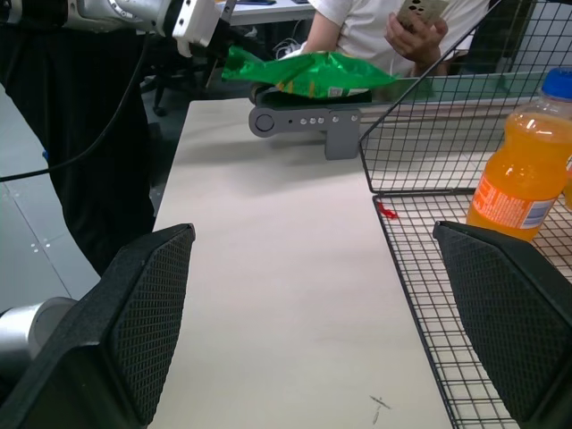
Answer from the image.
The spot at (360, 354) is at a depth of 9.8in.
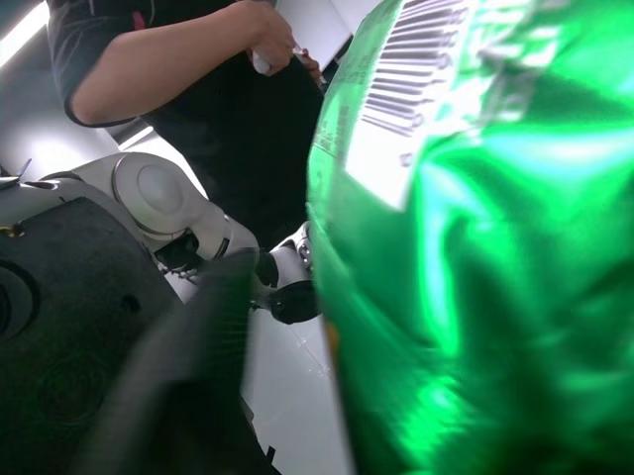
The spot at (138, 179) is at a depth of 11.4in.
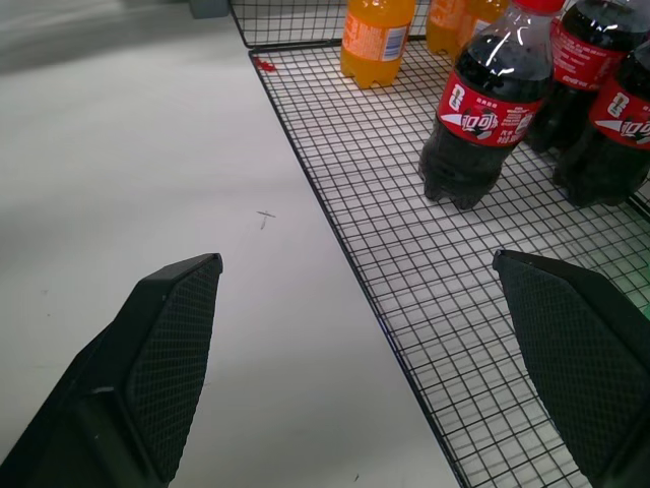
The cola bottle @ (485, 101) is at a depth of 9.6in.
